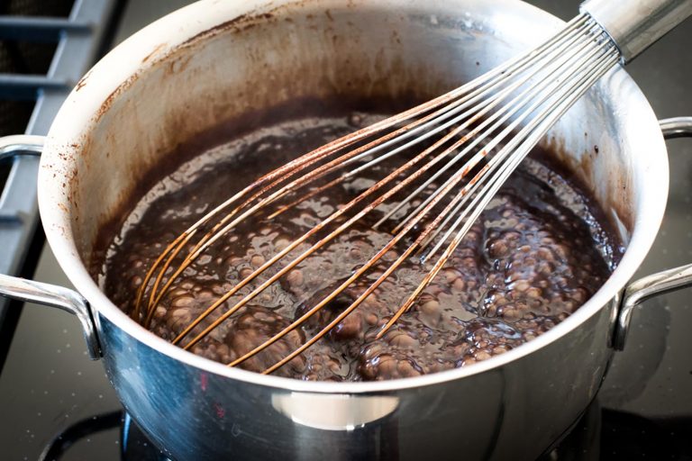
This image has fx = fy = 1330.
(1) How far does the camera sit from the whisk wire at (459, 198)?
Solution: 33.4 centimetres
